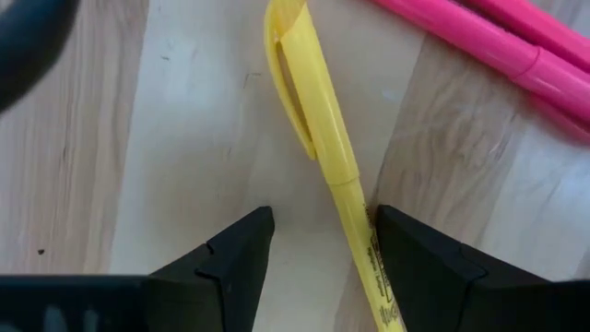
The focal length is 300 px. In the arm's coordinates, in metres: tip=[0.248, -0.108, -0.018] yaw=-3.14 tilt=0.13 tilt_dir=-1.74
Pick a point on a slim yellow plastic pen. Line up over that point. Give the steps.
Slim yellow plastic pen: pixel (324, 148)
Where the gripper would land: (324, 221)
Offset right in the picture ≈ -0.002 m
Offset up in the picture ≈ 0.029 m
Picture right, in the arm's axes = (cos(yaw), sin(yaw)) = (cos(-3.14), sin(-3.14)) = (-1.000, -0.002)
Picture up, in the arm's axes = (-sin(yaw), cos(yaw)) = (0.002, -1.000)
Move = offset right × picture right + offset up × picture up = -0.002 × (-1.000, -0.002) + 0.029 × (0.002, -1.000) = (0.002, -0.029) m
New position = tip + move = (0.248, -0.108) + (0.002, -0.029) = (0.250, -0.137) m
Distance to move = √(0.002² + (-0.029)²) = 0.029 m
Lined up before moving (within 0.02 m)? 0.029 ≥ 0.02, so no
